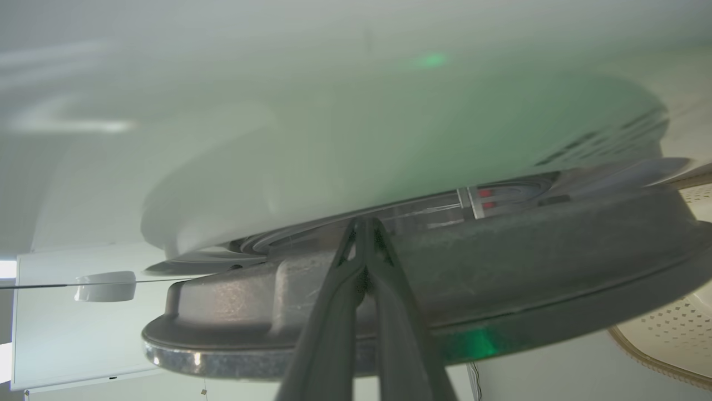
[INFO] camera depth of the spot at pixel x=608, y=370: 19.5 inches
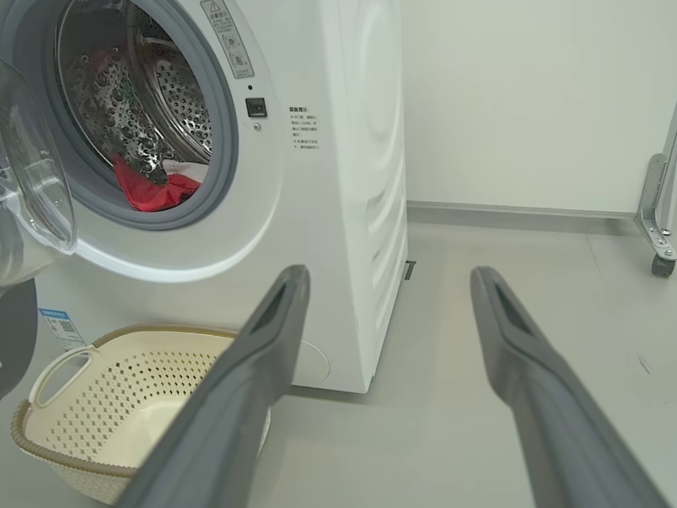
[INFO] camera depth of the spot at pixel x=588, y=251: 38.8 inches
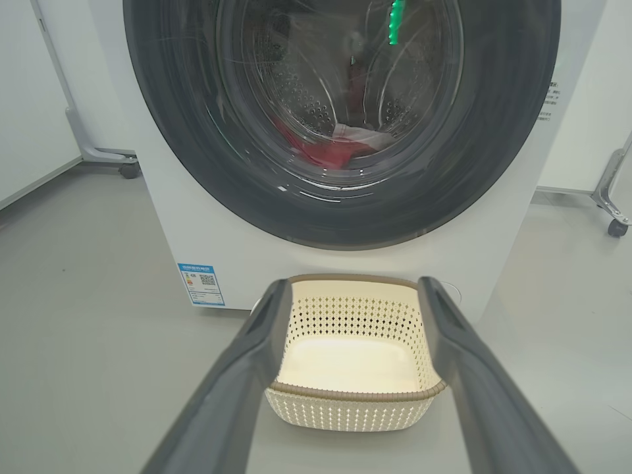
[INFO] camera depth of the spot at pixel x=612, y=31: 29.7 inches
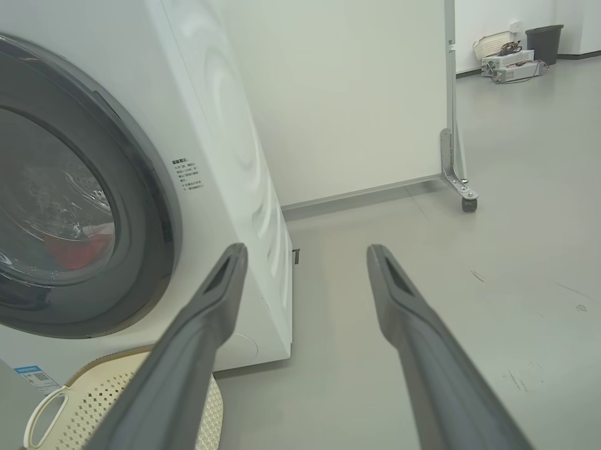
[INFO] camera depth of the spot at pixel x=327, y=275: 34.0 inches
